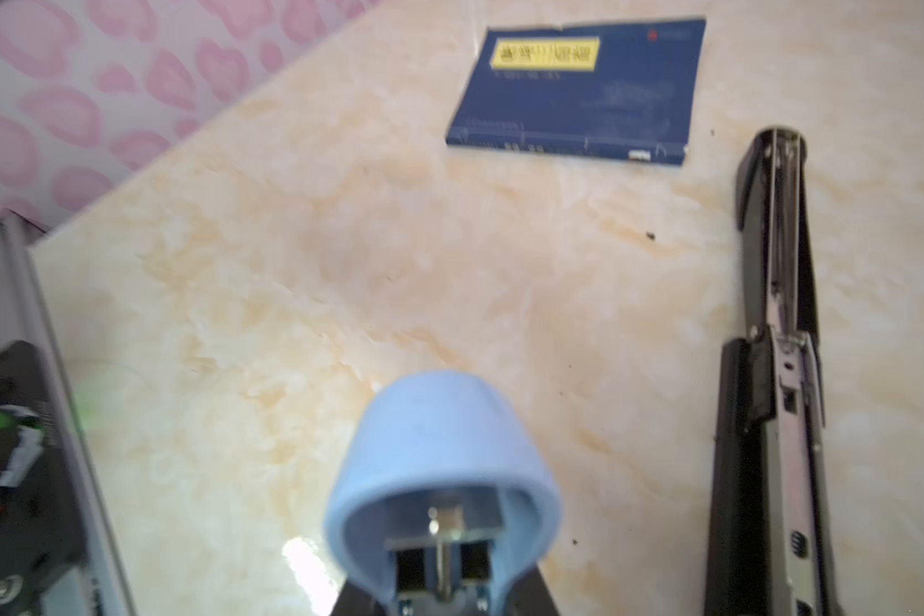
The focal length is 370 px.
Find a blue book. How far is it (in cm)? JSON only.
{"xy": [581, 88], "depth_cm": 31.1}
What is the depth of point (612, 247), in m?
0.25
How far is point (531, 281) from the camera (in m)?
0.25
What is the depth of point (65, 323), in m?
0.32
